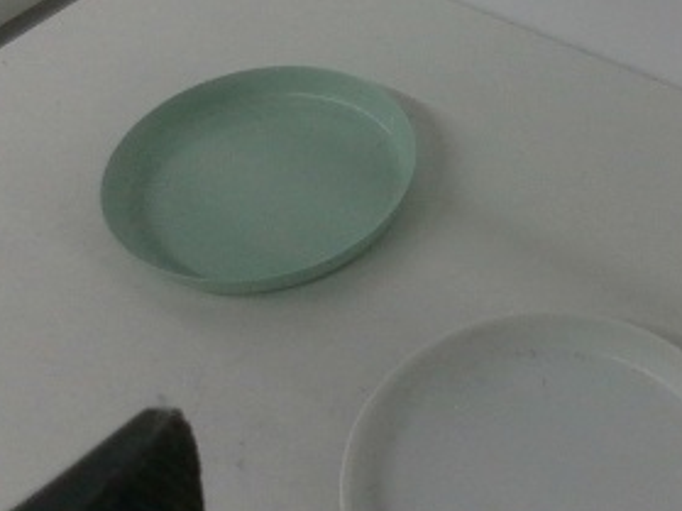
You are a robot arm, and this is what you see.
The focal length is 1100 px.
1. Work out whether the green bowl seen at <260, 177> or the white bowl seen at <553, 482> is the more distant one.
The green bowl.
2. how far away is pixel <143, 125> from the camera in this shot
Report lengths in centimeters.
69.3 cm.
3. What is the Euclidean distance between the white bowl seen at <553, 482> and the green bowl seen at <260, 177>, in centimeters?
26.5 cm.
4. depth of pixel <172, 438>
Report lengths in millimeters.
111 mm.
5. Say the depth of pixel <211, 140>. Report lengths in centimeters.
70.0 cm.
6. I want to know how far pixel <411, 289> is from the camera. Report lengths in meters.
0.606 m.
